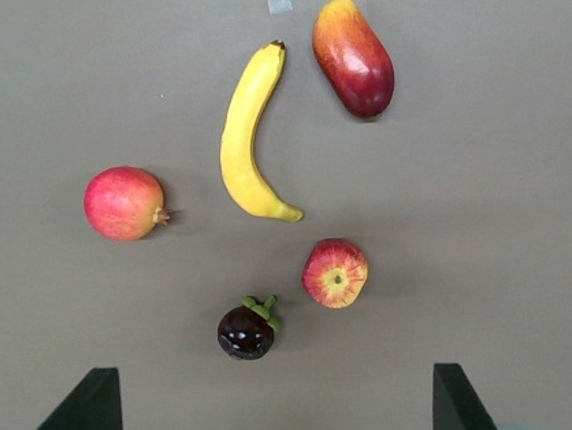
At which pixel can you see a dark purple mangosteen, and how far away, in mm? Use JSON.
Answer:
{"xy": [248, 327], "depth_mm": 571}

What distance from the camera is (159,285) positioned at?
0.619m

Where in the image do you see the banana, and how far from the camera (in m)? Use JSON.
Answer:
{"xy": [248, 133], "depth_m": 0.543}

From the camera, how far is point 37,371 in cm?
65.3

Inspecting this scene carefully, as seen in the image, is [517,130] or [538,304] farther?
[538,304]

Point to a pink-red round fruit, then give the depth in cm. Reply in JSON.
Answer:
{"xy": [125, 201], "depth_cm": 53.1}

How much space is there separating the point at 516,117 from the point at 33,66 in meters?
0.522

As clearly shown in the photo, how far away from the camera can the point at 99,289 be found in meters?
0.625

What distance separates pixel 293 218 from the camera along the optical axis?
1.897 ft

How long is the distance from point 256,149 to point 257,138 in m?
0.012

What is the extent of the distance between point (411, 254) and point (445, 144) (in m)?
0.127

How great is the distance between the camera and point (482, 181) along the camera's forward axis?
565 millimetres

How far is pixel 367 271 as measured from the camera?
1.808 feet

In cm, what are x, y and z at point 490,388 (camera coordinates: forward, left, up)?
(61.7, -23.8, -20.0)

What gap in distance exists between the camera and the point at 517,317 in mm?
596

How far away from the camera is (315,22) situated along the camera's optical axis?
515 millimetres

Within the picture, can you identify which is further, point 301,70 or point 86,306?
point 86,306

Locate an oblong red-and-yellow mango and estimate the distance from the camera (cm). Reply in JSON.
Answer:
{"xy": [353, 56], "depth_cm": 49.6}

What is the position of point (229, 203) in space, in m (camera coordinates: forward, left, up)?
(0.592, 0.062, 0.014)

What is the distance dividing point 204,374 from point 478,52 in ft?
1.555
